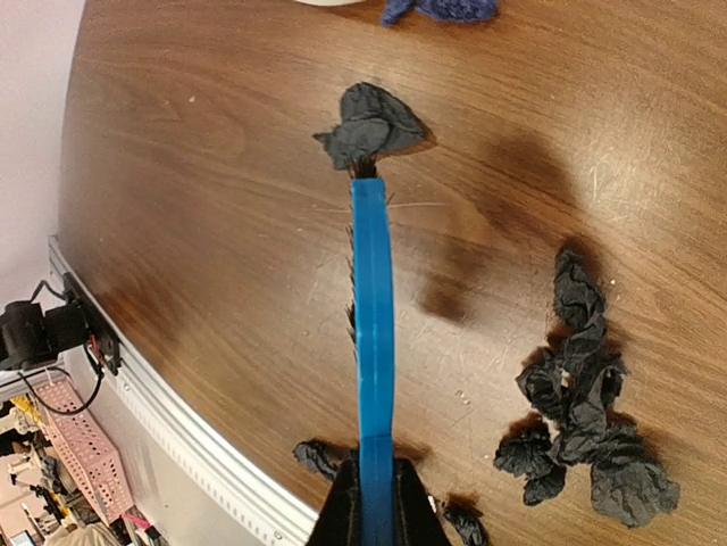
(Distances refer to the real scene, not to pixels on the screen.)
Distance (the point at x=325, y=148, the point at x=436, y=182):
7 centimetres
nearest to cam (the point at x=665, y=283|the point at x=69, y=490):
the point at x=665, y=283
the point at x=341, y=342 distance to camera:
23 centimetres
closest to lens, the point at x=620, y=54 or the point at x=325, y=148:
the point at x=620, y=54
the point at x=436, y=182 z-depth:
18 centimetres
